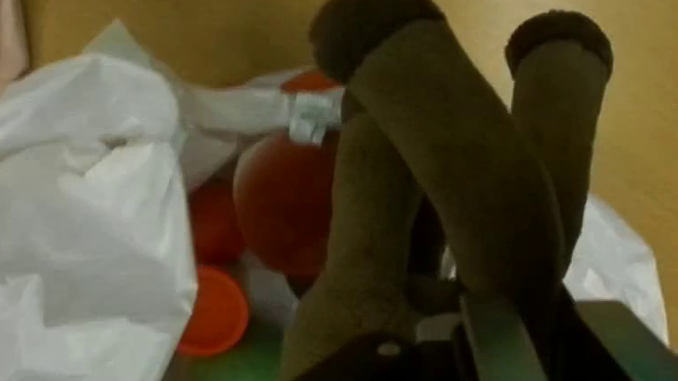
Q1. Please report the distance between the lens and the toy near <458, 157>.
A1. It's roughly 0.136 meters from the lens.

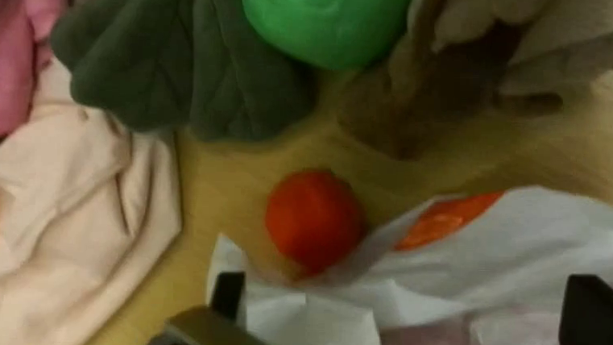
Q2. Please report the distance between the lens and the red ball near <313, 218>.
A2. It's roughly 0.269 meters from the lens.

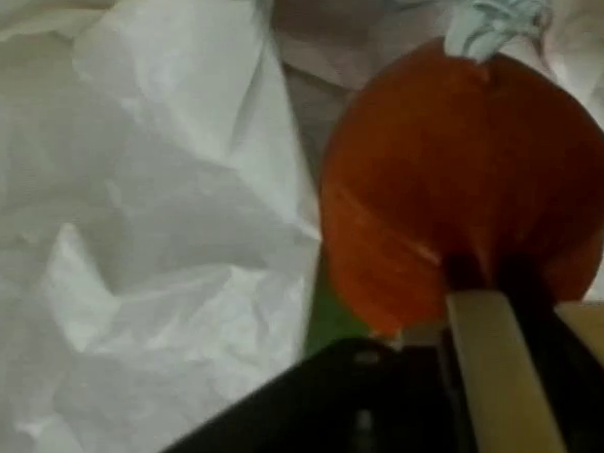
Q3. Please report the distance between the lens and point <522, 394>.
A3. It's roughly 0.099 meters from the lens.

